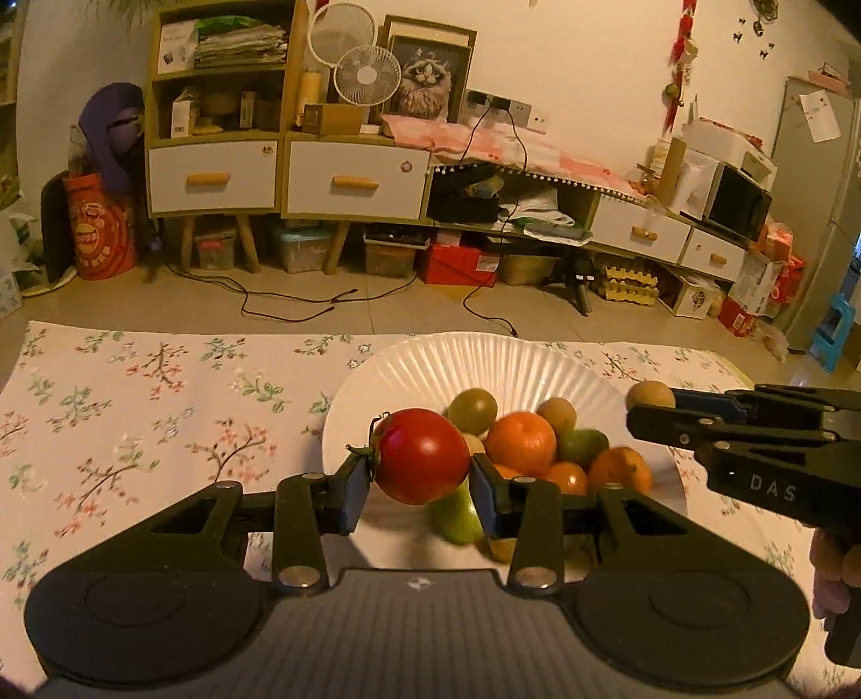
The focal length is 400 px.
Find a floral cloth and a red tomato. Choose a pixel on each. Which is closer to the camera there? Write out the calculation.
Floral cloth: pixel (114, 426), depth ~ 20.5 cm
Red tomato: pixel (423, 464), depth ~ 13.6 cm
Depths: 13.6 < 20.5
Closer: red tomato
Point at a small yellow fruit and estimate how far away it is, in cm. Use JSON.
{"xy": [656, 394], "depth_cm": 17.9}
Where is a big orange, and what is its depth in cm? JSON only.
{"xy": [521, 440], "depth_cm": 21.2}
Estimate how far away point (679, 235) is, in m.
1.172
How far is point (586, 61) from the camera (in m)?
0.988
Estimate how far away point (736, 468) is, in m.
0.110
